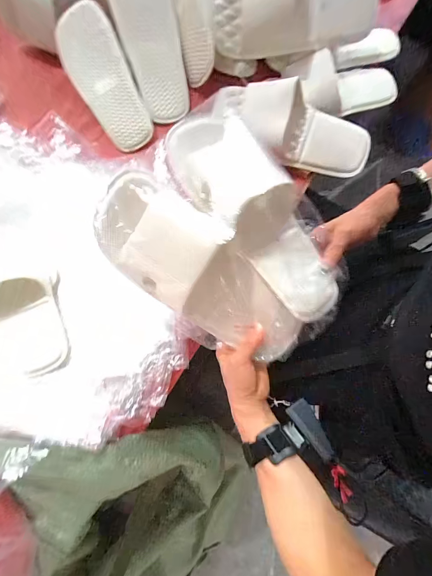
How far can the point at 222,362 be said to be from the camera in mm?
353

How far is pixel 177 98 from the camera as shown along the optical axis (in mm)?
524

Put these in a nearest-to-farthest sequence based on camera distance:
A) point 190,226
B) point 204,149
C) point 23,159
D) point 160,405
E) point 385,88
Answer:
1. point 190,226
2. point 204,149
3. point 160,405
4. point 23,159
5. point 385,88

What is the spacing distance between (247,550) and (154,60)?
1164mm

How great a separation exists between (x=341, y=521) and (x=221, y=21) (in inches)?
26.74

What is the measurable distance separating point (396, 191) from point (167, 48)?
439 mm

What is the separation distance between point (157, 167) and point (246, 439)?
325mm

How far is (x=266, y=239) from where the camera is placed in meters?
0.359

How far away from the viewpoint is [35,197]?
1.547 feet

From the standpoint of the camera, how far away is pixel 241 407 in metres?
0.327

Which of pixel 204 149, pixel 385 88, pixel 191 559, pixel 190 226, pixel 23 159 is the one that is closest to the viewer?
pixel 190 226

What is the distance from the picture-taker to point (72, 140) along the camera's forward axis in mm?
477

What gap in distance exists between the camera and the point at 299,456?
0.293 m

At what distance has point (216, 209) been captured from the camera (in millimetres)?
311

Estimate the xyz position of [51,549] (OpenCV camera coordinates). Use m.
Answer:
(-0.224, 0.358, 0.354)

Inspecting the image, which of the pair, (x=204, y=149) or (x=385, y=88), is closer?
(x=204, y=149)

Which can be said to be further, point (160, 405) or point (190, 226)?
point (160, 405)

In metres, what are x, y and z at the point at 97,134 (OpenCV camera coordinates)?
(-0.202, -0.259, 0.518)

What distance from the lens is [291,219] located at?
388mm

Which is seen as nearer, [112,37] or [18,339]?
[18,339]

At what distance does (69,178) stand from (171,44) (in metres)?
0.287

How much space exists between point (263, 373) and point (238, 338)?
0.182ft

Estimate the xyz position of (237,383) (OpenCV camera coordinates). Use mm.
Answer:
(26, 118, 334)
